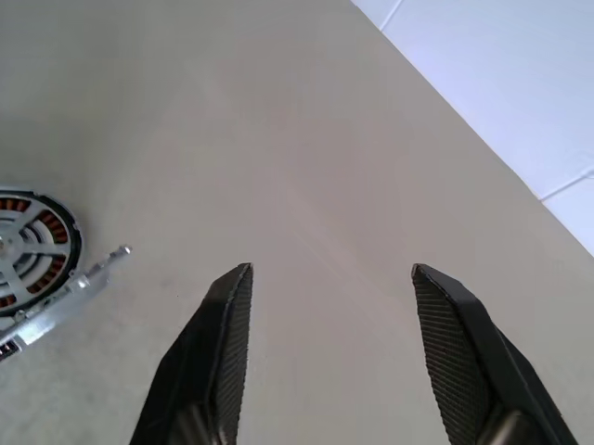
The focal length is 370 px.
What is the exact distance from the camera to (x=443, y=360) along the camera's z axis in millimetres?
85

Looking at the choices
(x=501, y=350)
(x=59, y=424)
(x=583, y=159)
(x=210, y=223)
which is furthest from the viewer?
(x=583, y=159)

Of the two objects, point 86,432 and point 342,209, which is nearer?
point 86,432

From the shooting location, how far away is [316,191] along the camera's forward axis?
1.187ft

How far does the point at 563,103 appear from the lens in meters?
0.416

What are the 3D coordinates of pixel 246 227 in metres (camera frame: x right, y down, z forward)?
(-0.040, 0.004, 0.315)

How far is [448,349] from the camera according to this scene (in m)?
0.081

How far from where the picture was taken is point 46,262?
0.787ft

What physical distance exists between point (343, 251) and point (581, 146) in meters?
0.323

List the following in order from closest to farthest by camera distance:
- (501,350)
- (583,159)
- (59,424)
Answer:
1. (501,350)
2. (59,424)
3. (583,159)

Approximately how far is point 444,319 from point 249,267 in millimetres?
53

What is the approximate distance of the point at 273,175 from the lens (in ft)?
1.156

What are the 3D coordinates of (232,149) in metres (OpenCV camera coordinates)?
(-0.058, -0.070, 0.350)

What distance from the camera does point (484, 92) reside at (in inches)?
18.40

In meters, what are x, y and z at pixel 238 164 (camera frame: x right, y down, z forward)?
(-0.051, -0.055, 0.344)

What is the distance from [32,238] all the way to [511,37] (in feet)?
1.723

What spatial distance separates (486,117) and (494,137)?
0.029 metres

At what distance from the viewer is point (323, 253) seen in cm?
32.9

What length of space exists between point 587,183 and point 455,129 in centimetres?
17.4

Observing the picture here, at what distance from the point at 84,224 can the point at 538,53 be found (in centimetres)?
49.9

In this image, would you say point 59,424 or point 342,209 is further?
point 342,209

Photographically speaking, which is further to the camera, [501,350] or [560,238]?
[560,238]

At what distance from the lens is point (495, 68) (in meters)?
0.450
